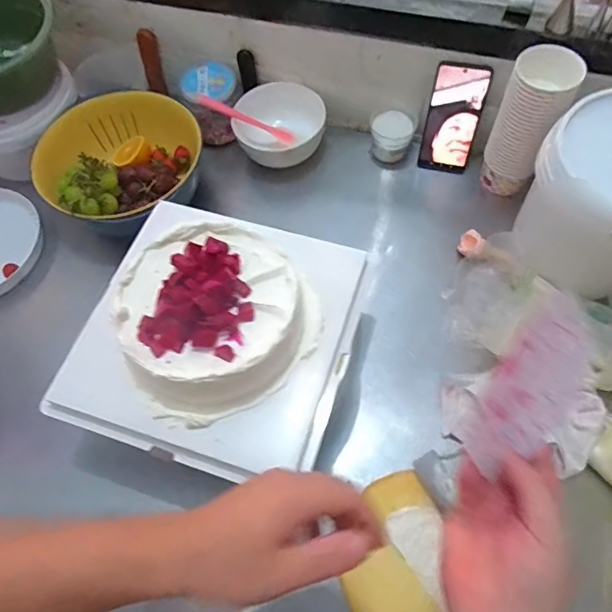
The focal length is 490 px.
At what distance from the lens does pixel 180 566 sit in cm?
28.5

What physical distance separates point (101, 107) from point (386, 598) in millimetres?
787

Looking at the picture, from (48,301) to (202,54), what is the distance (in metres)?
0.498

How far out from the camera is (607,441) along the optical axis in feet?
1.852

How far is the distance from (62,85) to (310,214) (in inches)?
17.69

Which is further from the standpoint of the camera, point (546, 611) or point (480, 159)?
point (480, 159)

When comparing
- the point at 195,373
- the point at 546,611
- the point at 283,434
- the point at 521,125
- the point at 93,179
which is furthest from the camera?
the point at 93,179

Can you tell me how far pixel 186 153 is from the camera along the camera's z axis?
2.606ft

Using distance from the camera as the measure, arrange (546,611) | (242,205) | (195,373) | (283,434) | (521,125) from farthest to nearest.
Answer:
1. (242,205)
2. (521,125)
3. (283,434)
4. (195,373)
5. (546,611)

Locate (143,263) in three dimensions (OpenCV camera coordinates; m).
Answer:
(-0.166, -0.044, 0.503)

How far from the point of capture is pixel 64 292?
823mm

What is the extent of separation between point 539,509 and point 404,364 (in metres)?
0.354

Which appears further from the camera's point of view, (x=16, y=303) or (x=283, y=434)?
(x=16, y=303)

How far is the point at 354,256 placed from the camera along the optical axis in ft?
1.879

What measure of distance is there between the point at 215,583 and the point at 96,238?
26.97 inches

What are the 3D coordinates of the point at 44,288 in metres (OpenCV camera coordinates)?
(-0.423, -0.028, 0.793)

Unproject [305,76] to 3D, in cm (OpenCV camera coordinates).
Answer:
(-0.1, -38.3, 81.8)

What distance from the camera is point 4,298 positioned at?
0.743 m

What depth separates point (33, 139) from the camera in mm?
765

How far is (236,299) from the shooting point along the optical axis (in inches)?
19.35

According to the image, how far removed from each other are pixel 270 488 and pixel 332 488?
0.042 metres

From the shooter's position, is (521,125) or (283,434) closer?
(283,434)

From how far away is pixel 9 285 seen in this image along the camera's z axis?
2.413 feet
